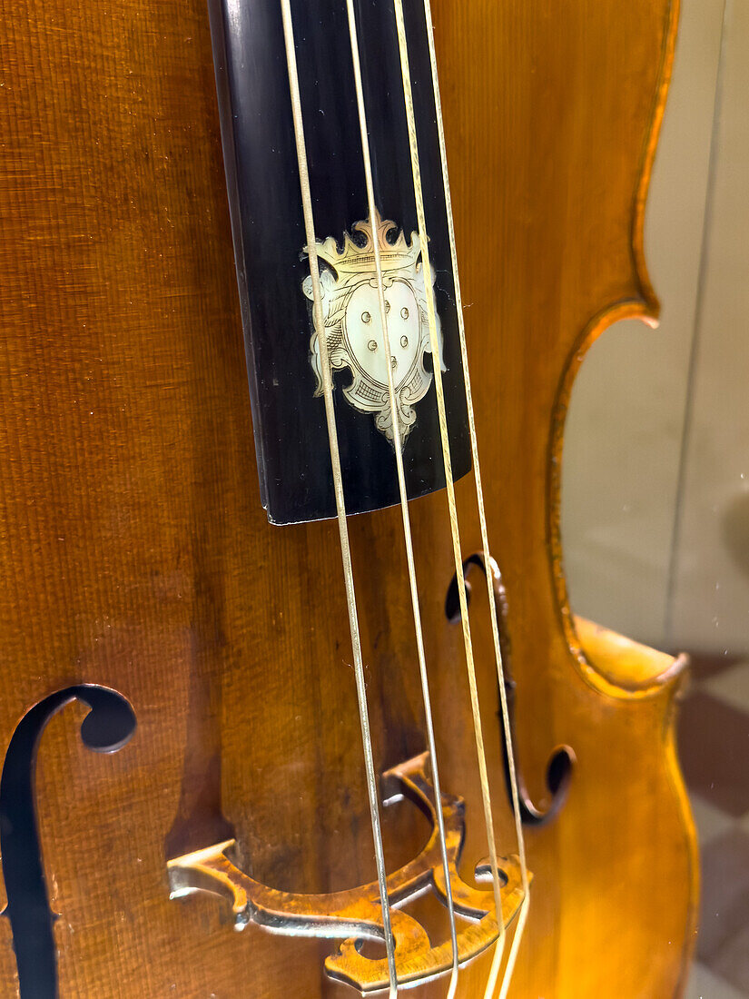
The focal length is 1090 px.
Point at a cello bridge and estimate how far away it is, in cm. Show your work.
Pixel: (366, 900)
Edges: (173, 897), (521, 895)
Apparent size = sqrt((521 - 173)^2 + (897 - 895)^2) = 348 px
Physical size ≈ 8.9 cm
Depth = focal length * physical size / apparent size = 1090 * 8.9 / 348 = 27.9 cm
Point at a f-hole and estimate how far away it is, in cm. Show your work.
Pixel: (560, 752)
Edges: (468, 557), (552, 818)
Apparent size = sqrt((552 - 468)^2 + (818 - 557)^2) = 274 px
Physical size ≈ 8.6 cm
Depth = focal length * physical size / apparent size = 1090 * 8.6 / 274 = 34.2 cm
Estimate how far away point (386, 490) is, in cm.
25.4
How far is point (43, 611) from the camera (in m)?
0.248
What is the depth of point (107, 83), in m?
0.236
